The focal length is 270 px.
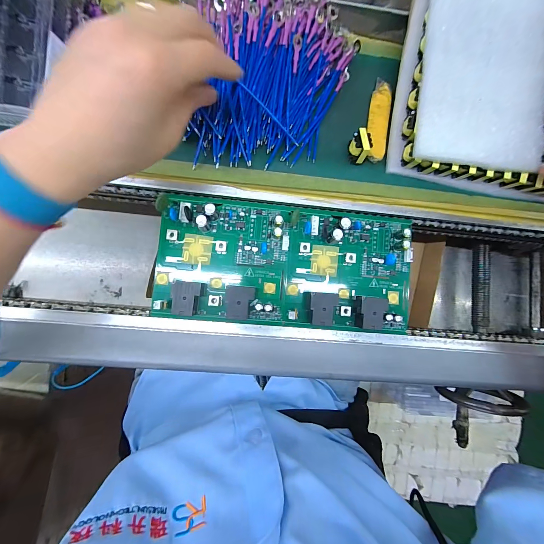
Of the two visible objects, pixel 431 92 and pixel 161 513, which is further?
pixel 431 92

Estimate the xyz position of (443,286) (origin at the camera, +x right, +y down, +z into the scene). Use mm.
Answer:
(259, 22, 406)

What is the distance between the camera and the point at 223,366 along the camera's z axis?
25.2 cm

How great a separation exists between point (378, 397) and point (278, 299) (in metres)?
0.65

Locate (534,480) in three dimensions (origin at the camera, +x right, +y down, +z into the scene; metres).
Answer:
(0.233, 0.186, 0.239)

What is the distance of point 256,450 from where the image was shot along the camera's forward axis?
0.717 ft

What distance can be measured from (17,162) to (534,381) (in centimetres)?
46.1

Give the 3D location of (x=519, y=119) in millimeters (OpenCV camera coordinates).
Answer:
(227, -140, 245)

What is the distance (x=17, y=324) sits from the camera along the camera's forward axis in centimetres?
22.5

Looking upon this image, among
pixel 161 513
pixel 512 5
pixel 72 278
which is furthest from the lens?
pixel 72 278

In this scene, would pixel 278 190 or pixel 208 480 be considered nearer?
pixel 208 480

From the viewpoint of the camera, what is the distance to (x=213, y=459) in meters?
0.22

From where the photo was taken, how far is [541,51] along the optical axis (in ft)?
0.80

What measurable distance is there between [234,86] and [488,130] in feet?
0.77

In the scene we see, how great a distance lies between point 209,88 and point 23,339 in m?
0.26

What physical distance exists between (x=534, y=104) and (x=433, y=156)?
0.353 ft

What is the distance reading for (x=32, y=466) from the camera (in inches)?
15.82

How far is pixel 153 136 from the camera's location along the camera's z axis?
6.31 inches

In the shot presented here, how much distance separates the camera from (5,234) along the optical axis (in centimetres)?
15.5

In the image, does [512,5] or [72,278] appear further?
[72,278]

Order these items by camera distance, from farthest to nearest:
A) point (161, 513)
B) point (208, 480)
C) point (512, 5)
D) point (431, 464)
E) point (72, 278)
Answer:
point (431, 464) → point (72, 278) → point (512, 5) → point (208, 480) → point (161, 513)

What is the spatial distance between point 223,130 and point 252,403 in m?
0.27

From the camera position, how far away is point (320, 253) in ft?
0.92
